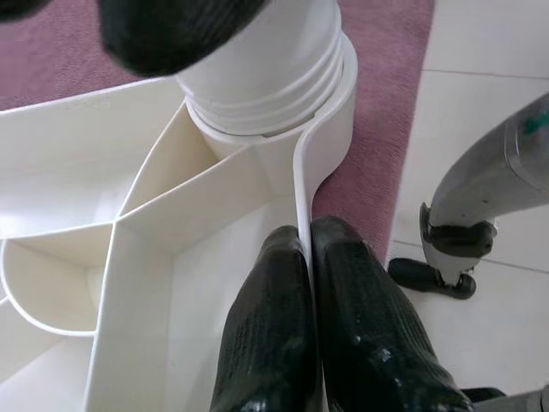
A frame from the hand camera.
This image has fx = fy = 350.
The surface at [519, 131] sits 0.330 meters from the camera.
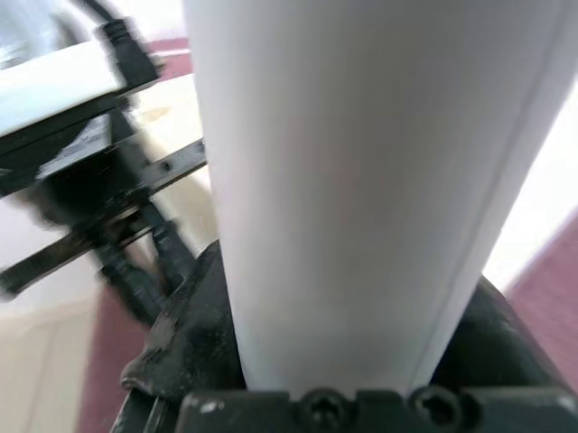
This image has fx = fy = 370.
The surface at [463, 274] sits 0.062 meters from the camera.
